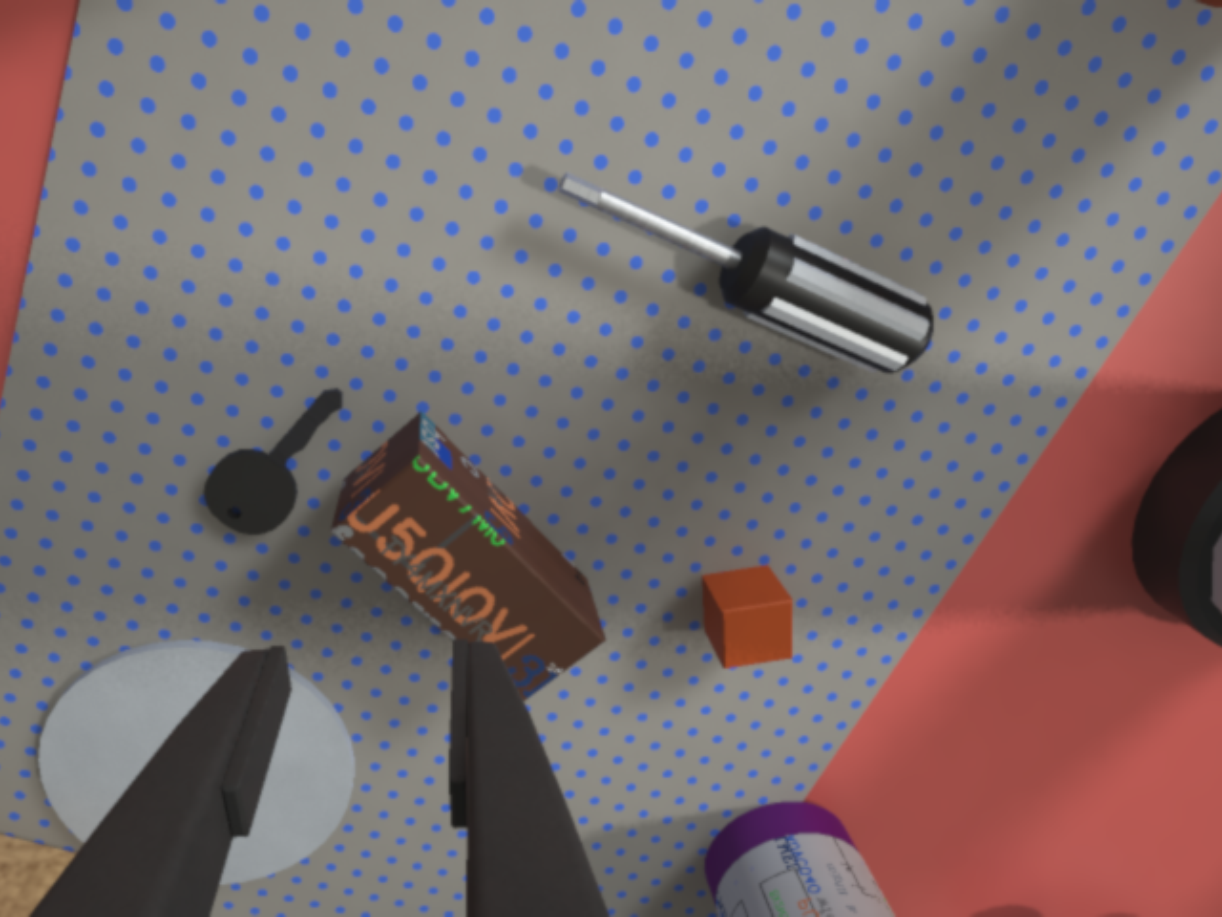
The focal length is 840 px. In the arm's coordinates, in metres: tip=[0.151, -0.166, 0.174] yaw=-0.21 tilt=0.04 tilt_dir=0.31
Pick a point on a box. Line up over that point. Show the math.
Box: at (466, 554)
Where the gripper would land: (403, 396)
Gap right in the picture ≈ 0.015 m
Gap up in the picture ≈ -0.033 m
Picture right, in the arm's axes = (cos(yaw), sin(yaw)) = (cos(-0.21), sin(-0.21)) = (0.978, -0.208)
Picture up, in the arm's axes = (-sin(yaw), cos(yaw)) = (0.208, 0.978)
Move = gap right · picture right + gap up · picture up = 0.015 · (0.978, -0.208) + (-0.033) · (0.208, 0.978) = (0.008, -0.035) m
Goal = tip + move = (0.151, -0.166) + (0.008, -0.035) = (0.159, -0.201) m
Length of the move = √(0.008² + (-0.035)²) = 0.036 m
Already lined up (within 0.02 m)? 0.036 ≥ 0.02, so no
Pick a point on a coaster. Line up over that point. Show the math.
Coaster: at (146, 707)
Where the gripper would land: (403, 396)
Gap right in the picture ≈ -0.088 m
Gap up in the picture ≈ -0.100 m
Picture right, in the arm's axes = (cos(yaw), sin(yaw)) = (cos(-0.21), sin(-0.21)) = (0.978, -0.208)
Picture up, in the arm's axes = (-sin(yaw), cos(yaw)) = (0.208, 0.978)
Move = gap right · picture right + gap up · picture up = -0.088 · (0.978, -0.208) + (-0.100) · (0.208, 0.978) = (-0.107, -0.079) m
Goal = tip + move = (0.151, -0.166) + (-0.107, -0.079) = (0.044, -0.245) m
Length of the move = √((-0.107)² + (-0.079)²) = 0.133 m
Already lined up (within 0.02 m)? 0.133 ≥ 0.02, so no
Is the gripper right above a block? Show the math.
Block: at (747, 616)
Where the gripper would land: (403, 396)
Gap right in the picture ≈ 0.098 m
Gap up in the picture ≈ -0.066 m
Picture right, in the arm's axes = (cos(yaw), sin(yaw)) = (cos(-0.21), sin(-0.21)) = (0.978, -0.208)
Picture up, in the arm's axes = (-sin(yaw), cos(yaw)) = (0.208, 0.978)
Move = gap right · picture right + gap up · picture up = 0.098 · (0.978, -0.208) + (-0.066) · (0.208, 0.978) = (0.082, -0.085) m
Goal = tip + move = (0.151, -0.166) + (0.082, -0.085) = (0.233, -0.251) m
Length of the move = √(0.082² + (-0.085)²) = 0.118 m
Lined up (within 0.02 m)? 0.118 ≥ 0.02, so no
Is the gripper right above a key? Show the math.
Key: at (264, 474)
Where the gripper would land: (403, 396)
Gap right in the picture ≈ -0.041 m
Gap up in the picture ≈ -0.021 m
Picture right, in the arm's axes = (cos(yaw), sin(yaw)) = (cos(-0.21), sin(-0.21)) = (0.978, -0.208)
Picture up, in the arm's axes = (-sin(yaw), cos(yaw)) = (0.208, 0.978)
Move = gap right · picture right + gap up · picture up = -0.041 · (0.978, -0.208) + (-0.021) · (0.208, 0.978) = (-0.044, -0.012) m
Goal = tip + move = (0.151, -0.166) + (-0.044, -0.012) = (0.107, -0.178) m
Length of the move = √((-0.044)² + (-0.012)²) = 0.046 m
Lined up (within 0.02 m)? 0.046 ≥ 0.02, so no
